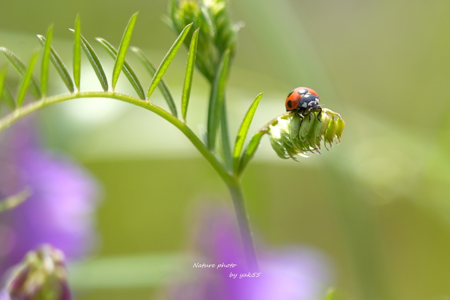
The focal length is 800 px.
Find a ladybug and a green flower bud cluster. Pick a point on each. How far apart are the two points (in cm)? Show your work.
Ladybug: pixel (303, 102), depth ≈ 15.3 cm
Green flower bud cluster: pixel (304, 133), depth ≈ 13.1 cm
Difference across the image ≈ 0.7 cm
Depth difference = 15.3 − 13.1 = 2.2 cm
Straight-line distance = √(difference across the image² + depth difference²) = √(0.7² + 2.2²) = 2.3 cm
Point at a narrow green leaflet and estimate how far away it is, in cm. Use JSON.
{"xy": [217, 99], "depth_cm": 14.7}
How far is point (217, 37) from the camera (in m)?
0.153
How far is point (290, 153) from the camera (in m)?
0.134
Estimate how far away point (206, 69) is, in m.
0.154
